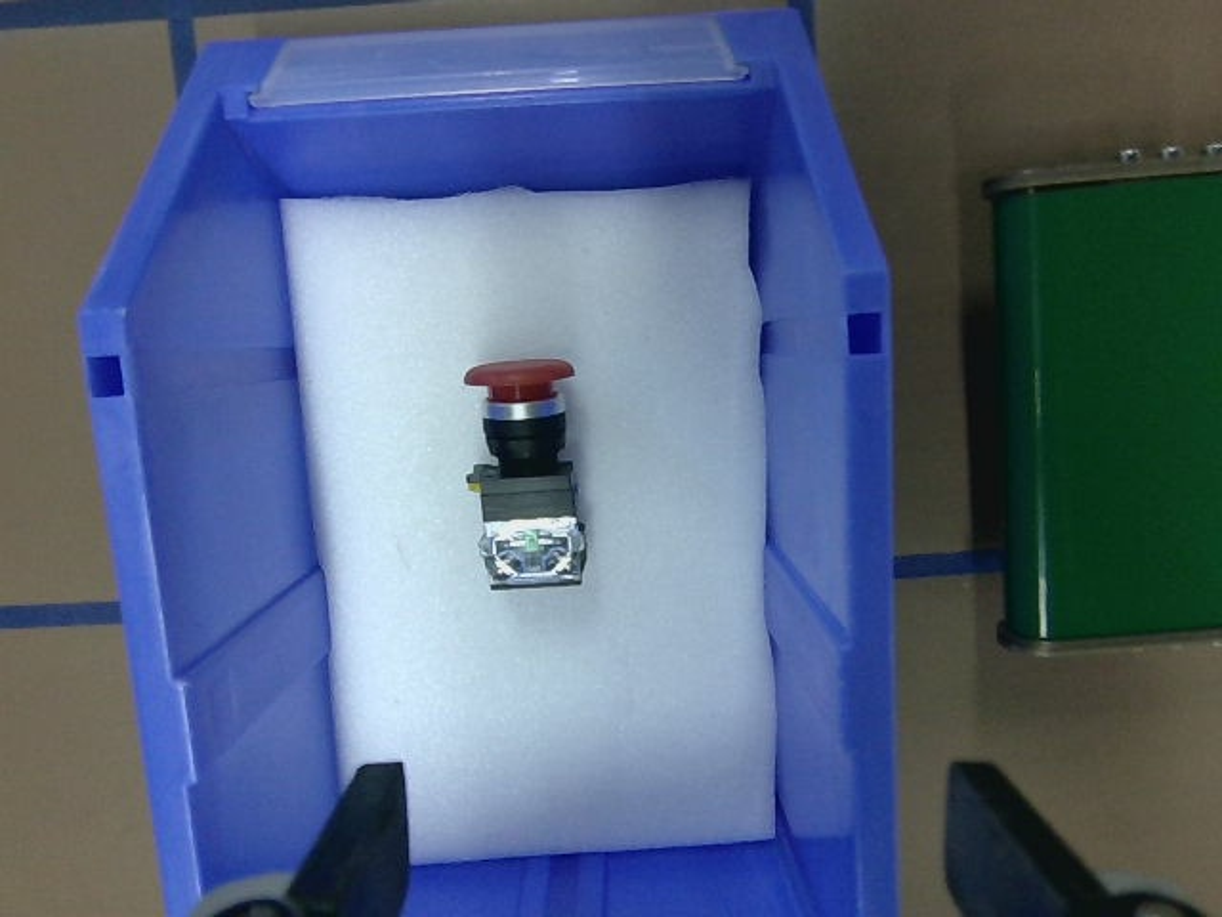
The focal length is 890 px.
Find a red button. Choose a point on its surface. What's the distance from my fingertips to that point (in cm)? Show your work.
Where the fingertips would meet: at (684, 779), depth ≈ 16.0 cm
Red button: at (516, 381), depth ≈ 29.6 cm
Forward = object depth − fingertip depth = 29.6 − 16.0 = 13.6 cm
Right of the fingertips ≈ -4.6 cm
Down from the fingertips ≈ -8.5 cm
Total distance = √(forward² + right² + down²) = √(13.6² + (-4.6)² + (-8.5)²) = 16.7 cm
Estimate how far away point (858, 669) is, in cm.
23.3
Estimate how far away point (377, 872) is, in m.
0.127
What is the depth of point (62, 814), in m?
0.383
